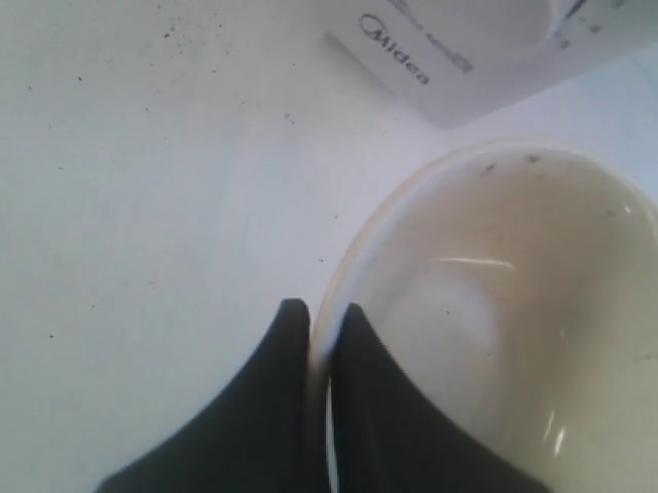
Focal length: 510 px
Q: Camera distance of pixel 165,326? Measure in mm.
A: Approximately 206 millimetres.
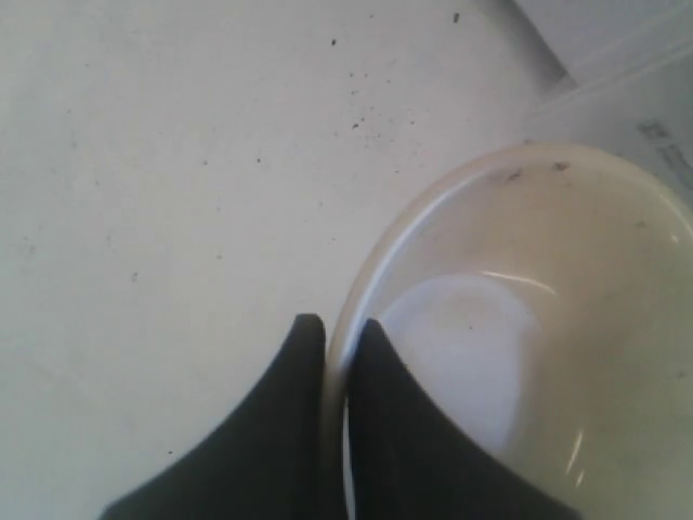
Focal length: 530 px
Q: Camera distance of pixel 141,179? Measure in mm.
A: Approximately 184 millimetres.
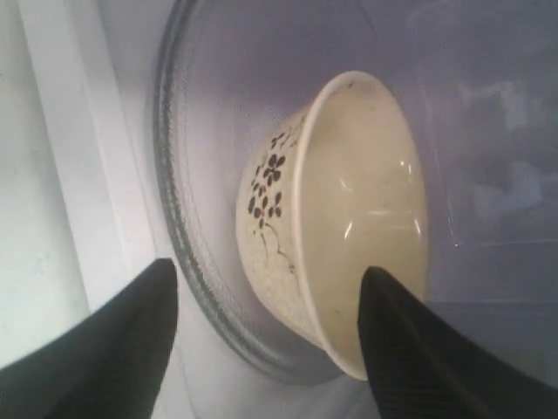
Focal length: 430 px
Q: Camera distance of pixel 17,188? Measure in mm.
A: Approximately 169 millimetres.
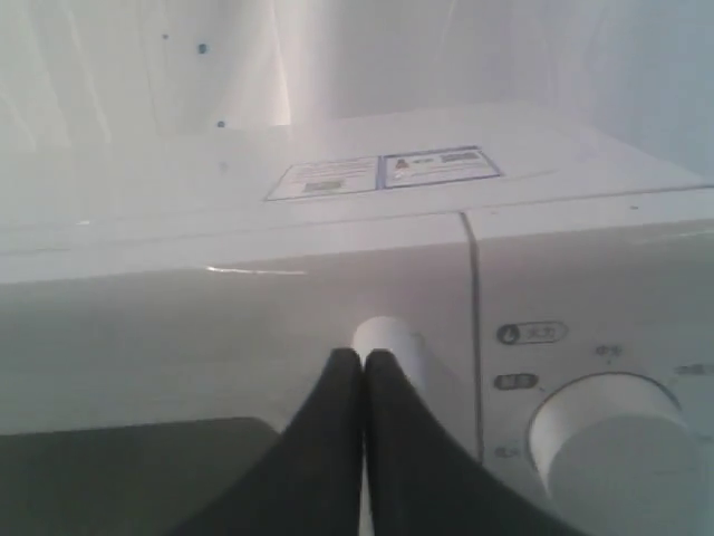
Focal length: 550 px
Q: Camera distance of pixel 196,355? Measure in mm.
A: Approximately 164 millimetres.
